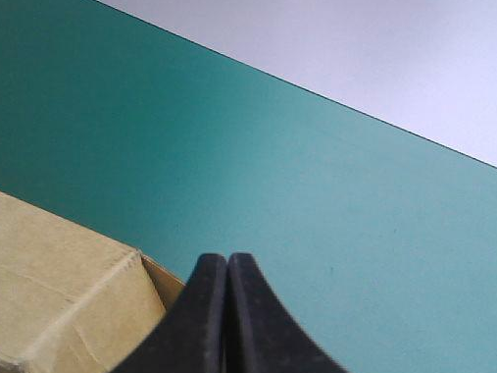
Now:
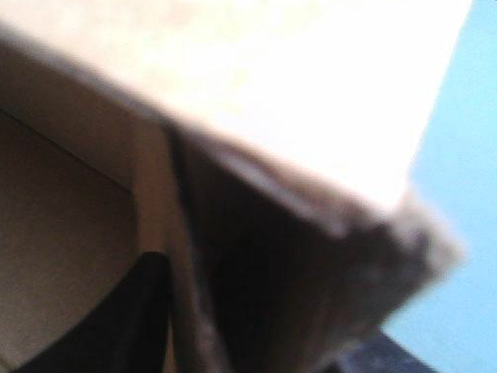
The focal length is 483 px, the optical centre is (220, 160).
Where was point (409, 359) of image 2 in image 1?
on the gripper
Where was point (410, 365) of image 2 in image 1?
on the gripper
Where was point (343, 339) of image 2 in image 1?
on the gripper
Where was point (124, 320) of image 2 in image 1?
on the gripper
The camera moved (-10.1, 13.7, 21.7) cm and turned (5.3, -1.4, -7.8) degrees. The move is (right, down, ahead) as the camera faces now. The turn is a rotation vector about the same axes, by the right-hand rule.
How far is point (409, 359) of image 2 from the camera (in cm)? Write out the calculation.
Same point in image 1: it moves with the camera, so can't triangulate
Estimated depth ≈ 7.6 cm
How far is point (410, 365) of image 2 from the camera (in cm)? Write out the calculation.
Same point in image 1: it moves with the camera, so can't triangulate
Estimated depth ≈ 7.4 cm
